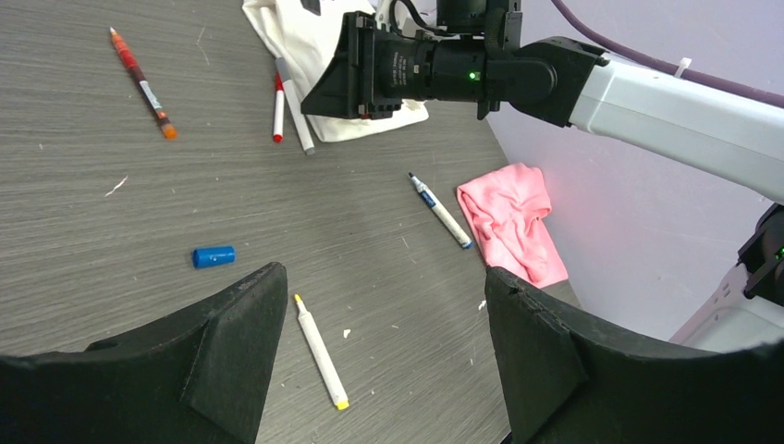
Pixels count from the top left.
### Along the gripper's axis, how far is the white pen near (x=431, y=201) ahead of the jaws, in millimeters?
I'd say 308 millimeters.

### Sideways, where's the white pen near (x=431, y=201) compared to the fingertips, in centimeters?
Should be 5.9 centimeters to the right.

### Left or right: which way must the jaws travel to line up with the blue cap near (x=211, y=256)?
The blue cap near (x=211, y=256)? left.

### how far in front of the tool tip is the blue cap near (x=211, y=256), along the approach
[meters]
0.112 meters more.

